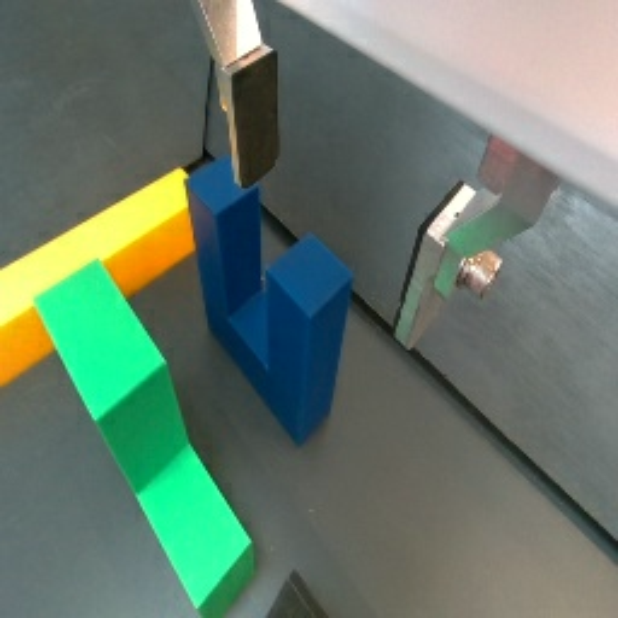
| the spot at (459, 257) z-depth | 10.5 centimeters |
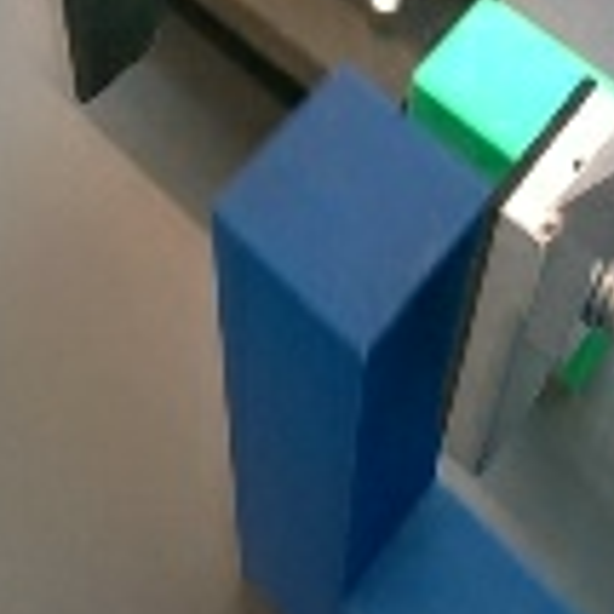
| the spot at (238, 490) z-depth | 18.8 centimeters |
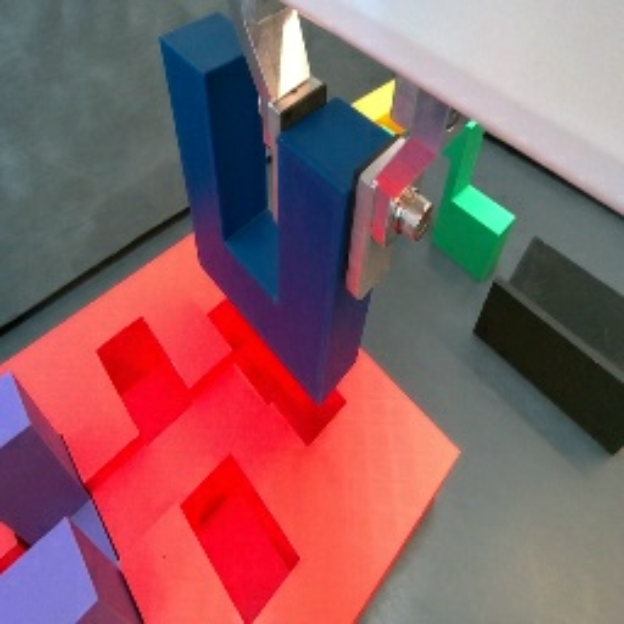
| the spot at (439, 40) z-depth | 6.8 centimeters |
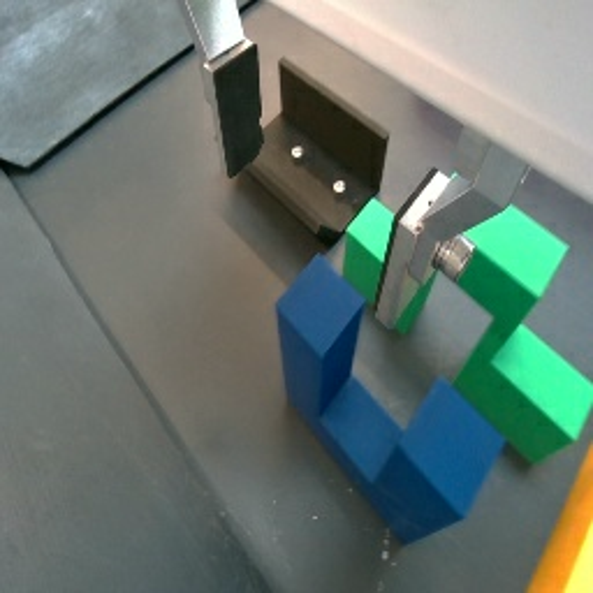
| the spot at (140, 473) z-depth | 21.0 centimeters |
